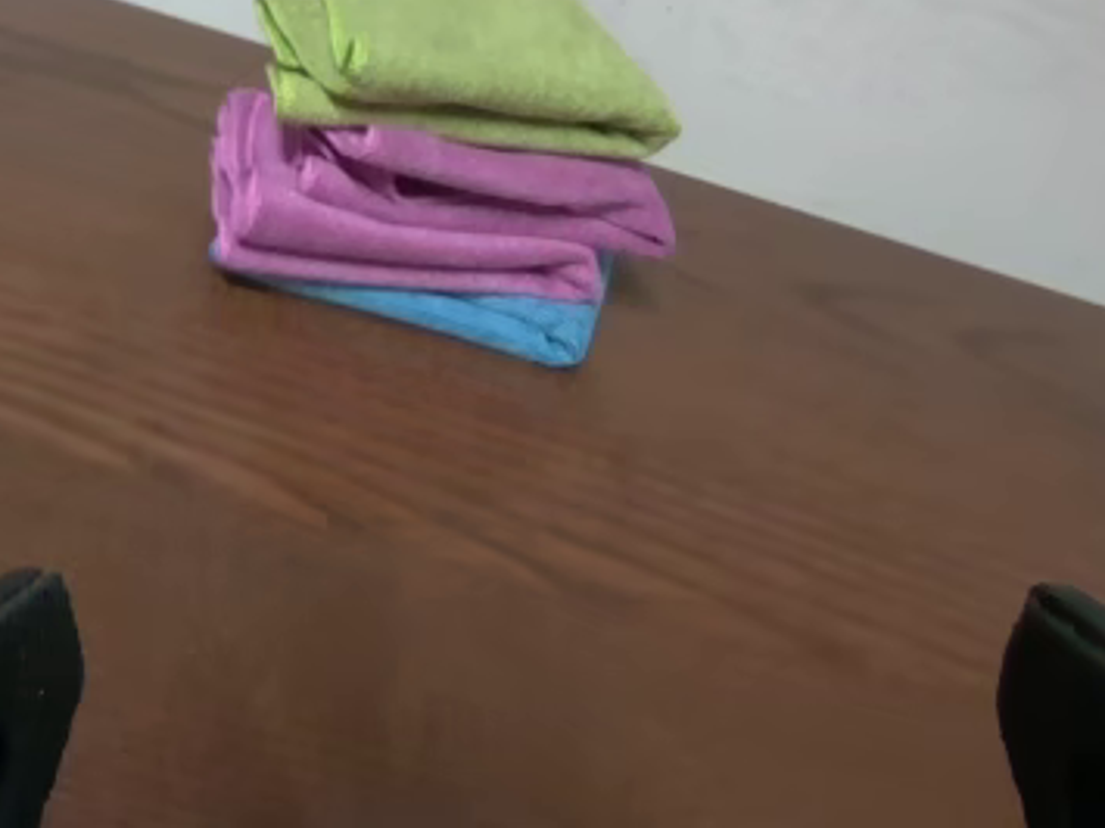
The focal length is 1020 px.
Looking at the picture, what's the actual width of the purple cloth located at 396,175? About 3.2 cm across.
Tell me the actual length of the purple cloth located at 396,175. I'd put the purple cloth located at 396,175 at 15.2 cm.
Quick one: depth of the green cloth located at 468,54? Estimated at 40.1 cm.
For this image, determine the depth of the purple cloth located at 396,175. I'd say 39.1 cm.
